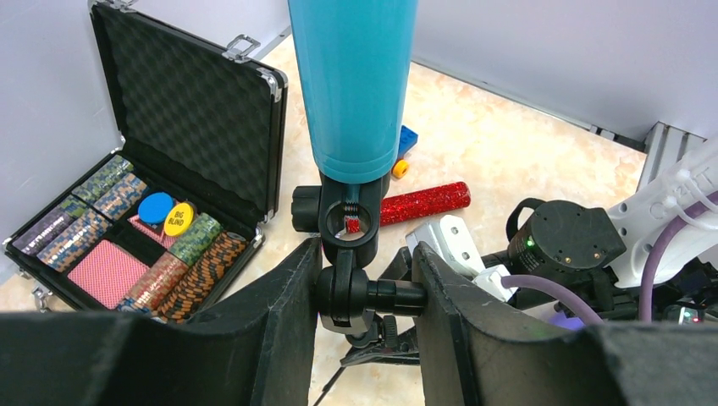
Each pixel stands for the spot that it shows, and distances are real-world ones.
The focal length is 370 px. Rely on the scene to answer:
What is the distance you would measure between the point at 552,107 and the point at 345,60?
2.406 ft

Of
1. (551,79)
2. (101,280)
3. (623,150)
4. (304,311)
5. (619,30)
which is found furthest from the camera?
(551,79)

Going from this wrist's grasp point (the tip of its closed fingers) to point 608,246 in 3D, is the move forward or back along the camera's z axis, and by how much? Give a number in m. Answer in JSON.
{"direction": "forward", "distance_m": 0.113}

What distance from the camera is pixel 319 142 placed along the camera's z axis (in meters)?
0.123

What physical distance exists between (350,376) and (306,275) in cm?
37.9

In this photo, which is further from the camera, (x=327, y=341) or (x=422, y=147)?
(x=422, y=147)

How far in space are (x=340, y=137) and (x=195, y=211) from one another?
46.1cm

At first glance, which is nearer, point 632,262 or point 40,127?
point 632,262

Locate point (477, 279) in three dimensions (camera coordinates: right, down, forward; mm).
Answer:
(70, 47, 226)

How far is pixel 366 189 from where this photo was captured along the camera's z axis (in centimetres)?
13.2

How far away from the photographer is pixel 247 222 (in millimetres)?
504

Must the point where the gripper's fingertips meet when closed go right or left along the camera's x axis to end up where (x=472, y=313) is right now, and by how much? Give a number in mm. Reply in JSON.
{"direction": "right", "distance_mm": 23}

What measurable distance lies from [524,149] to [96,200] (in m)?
0.664

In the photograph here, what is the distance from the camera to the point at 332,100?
107 millimetres

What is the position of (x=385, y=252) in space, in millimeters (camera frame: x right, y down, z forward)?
(29, 70, 517)

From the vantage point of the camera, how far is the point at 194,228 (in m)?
0.488

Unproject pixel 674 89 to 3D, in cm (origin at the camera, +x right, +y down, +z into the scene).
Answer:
(49.2, -18.1, 57.5)

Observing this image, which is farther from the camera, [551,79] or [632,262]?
[551,79]

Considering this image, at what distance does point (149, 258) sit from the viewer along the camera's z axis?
0.498 meters

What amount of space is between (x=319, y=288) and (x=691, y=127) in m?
0.768

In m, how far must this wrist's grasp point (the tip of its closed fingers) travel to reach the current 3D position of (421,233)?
0.110

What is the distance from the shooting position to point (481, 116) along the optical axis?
2.121 ft

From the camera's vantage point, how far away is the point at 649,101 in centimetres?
60.8

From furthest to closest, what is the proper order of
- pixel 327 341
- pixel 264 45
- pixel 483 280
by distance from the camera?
pixel 264 45
pixel 483 280
pixel 327 341

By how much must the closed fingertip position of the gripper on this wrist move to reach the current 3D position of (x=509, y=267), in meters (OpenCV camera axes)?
(0.119, 0.034, 0.152)

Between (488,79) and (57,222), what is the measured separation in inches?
30.15

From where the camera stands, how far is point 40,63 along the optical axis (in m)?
0.453
